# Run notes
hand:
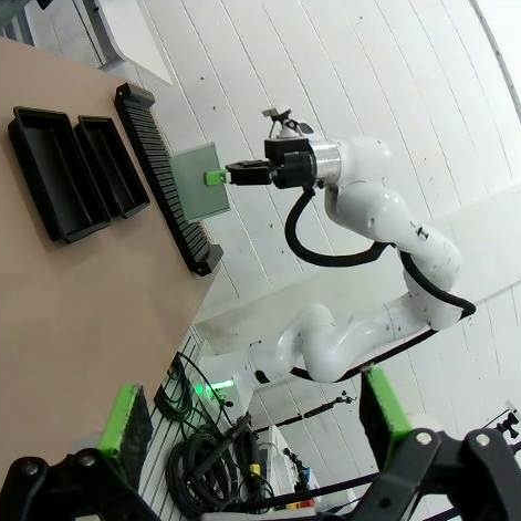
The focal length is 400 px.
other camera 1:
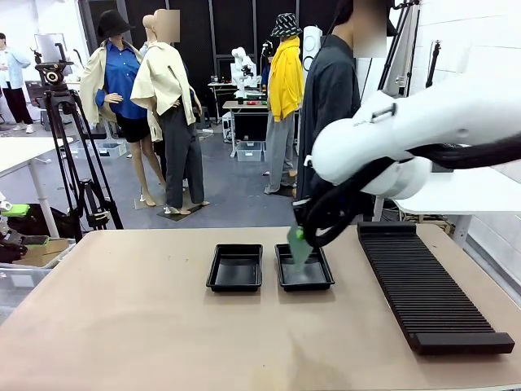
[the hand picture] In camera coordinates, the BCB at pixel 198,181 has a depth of 625 mm.
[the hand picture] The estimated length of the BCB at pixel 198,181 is 115 mm.
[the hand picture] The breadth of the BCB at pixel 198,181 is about 76 mm.
